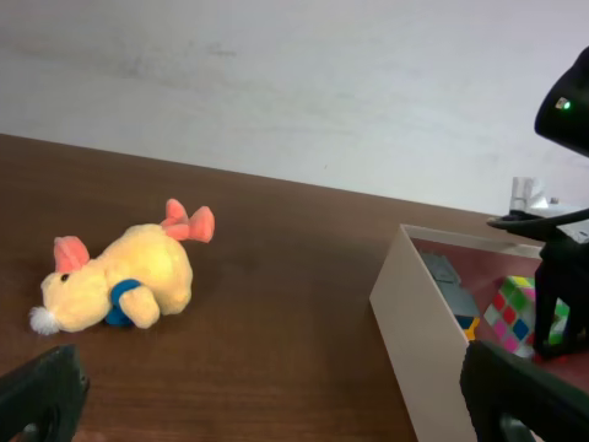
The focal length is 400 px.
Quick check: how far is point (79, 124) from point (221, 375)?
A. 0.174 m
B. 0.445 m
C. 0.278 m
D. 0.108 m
B

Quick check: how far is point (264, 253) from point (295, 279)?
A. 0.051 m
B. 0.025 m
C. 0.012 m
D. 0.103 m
A

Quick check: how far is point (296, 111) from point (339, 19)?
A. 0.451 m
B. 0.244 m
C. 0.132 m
C

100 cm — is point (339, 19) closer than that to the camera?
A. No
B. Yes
B

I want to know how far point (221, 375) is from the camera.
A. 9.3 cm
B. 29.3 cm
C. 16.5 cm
B

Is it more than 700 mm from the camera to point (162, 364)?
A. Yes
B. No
B

